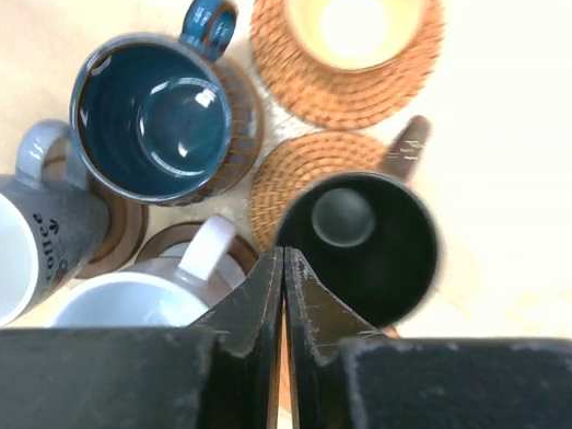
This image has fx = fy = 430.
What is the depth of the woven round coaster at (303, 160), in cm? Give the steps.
Real size ≈ 8.0 cm
Edges: (249, 213), (358, 133)
Size in pixels = √((358 − 249)² + (213 − 133)²) = 135 px
Depth = focal length × real size ÷ size in pixels = 430 × 8.0 ÷ 135 = 25.5 cm
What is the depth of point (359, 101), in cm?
24.5
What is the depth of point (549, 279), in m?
0.257
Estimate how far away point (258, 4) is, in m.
0.244
